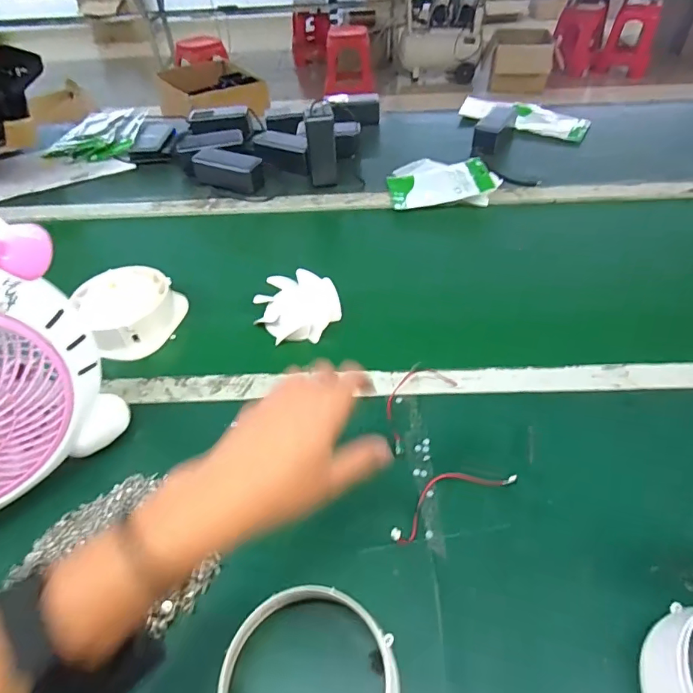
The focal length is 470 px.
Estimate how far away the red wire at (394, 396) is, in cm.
53.0
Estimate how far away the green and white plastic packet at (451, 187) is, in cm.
89.7
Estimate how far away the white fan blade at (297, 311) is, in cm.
64.5
